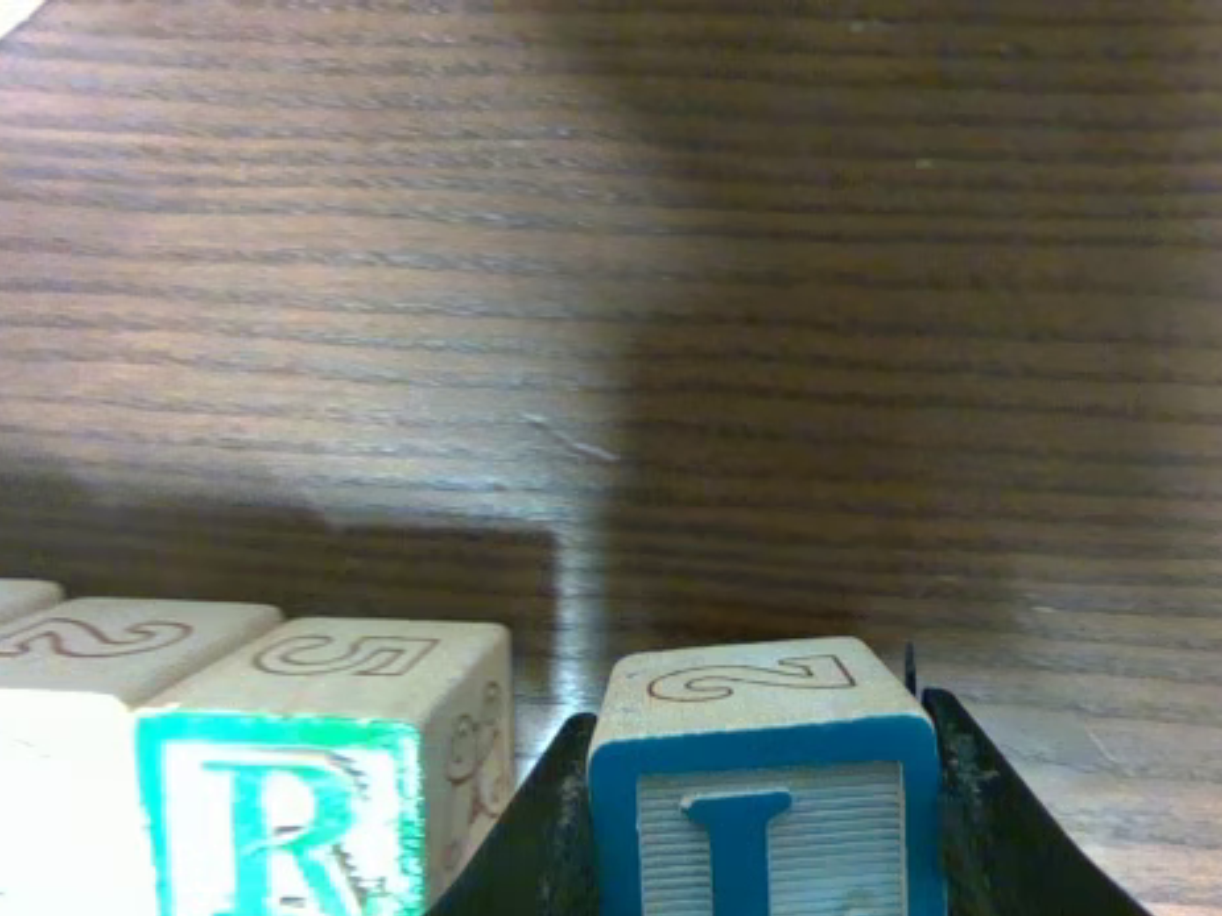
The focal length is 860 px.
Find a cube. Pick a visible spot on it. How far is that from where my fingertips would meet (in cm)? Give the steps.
Where the fingertips would meet: at (736, 786), depth ~ 9.5 cm
Cube: at (761, 753), depth ~ 7.5 cm
Ahead = object depth - fingertip depth = 7.5 - 9.5 = -2.0 cm
Right of the fingertips ~ 0.2 cm
Down from the fingertips ~ -1.0 cm
Distance = sqrt(ahead**2 + right**2 + down**2) = sqrt((-2.0)**2 + 0.2**2 + (-1.0)**2) = 2.2 cm
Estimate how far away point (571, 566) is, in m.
0.112
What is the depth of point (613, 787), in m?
0.075
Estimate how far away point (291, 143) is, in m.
0.105
